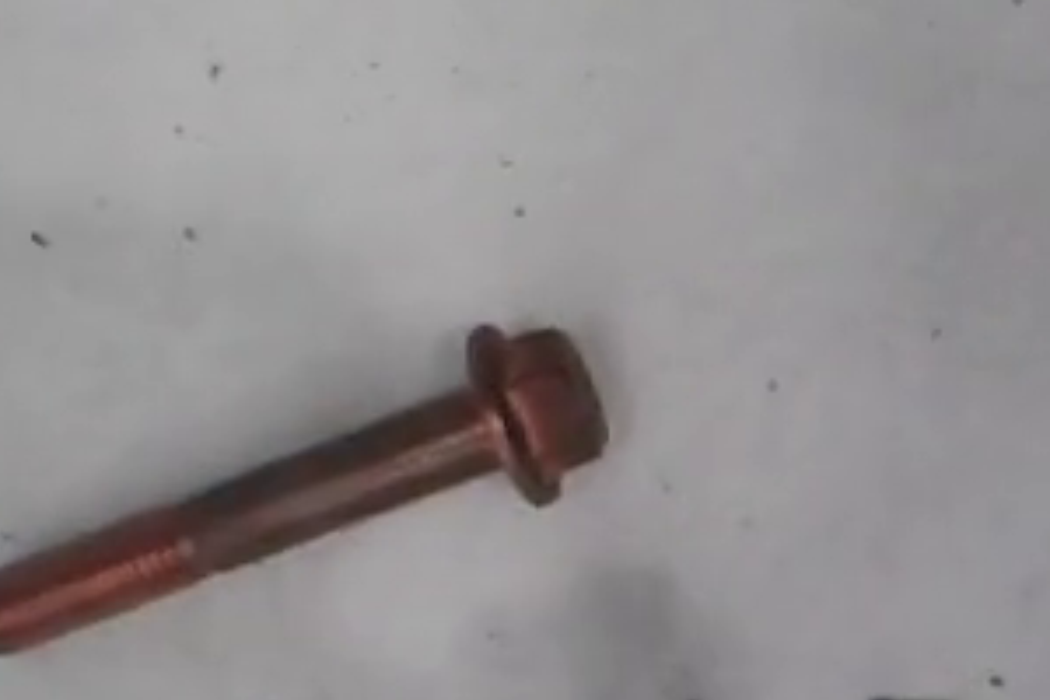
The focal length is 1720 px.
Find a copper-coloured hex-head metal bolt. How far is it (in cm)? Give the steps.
Location: (530, 414)
Edge pixels: (100, 621), (589, 377)
Apparent size = sqrt((589 - 100)**2 + (621 - 377)**2) = 546 px
True size ~ 6.1 cm
Depth = focal length * true size / apparent size = 1720 * 6.1 / 546 = 19.2 cm
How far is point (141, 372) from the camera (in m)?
0.194
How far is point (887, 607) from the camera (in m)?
0.179
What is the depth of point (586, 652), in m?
0.184
